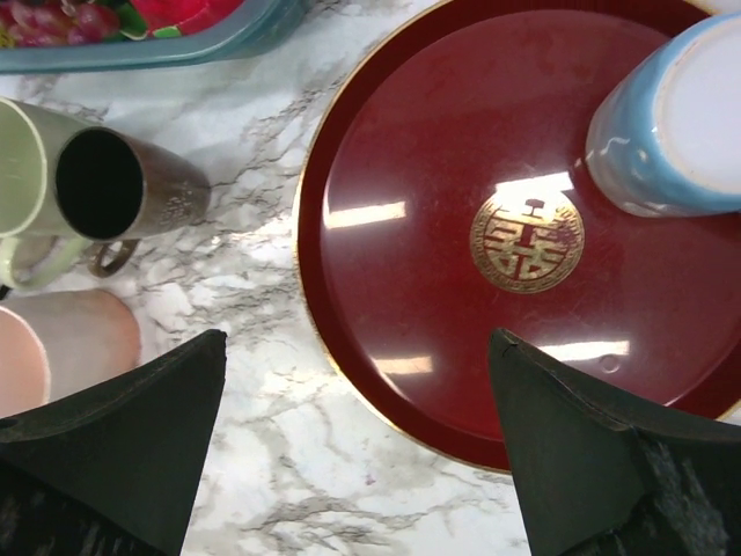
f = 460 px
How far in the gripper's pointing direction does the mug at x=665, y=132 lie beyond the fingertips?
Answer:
8.8 centimetres
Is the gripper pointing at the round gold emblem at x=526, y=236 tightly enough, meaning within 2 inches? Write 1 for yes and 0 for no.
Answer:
0
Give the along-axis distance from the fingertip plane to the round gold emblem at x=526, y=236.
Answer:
12.9 centimetres
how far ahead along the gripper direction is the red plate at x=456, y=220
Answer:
14.4 centimetres
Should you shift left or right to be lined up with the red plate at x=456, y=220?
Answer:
right
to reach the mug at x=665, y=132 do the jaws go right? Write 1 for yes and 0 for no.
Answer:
1
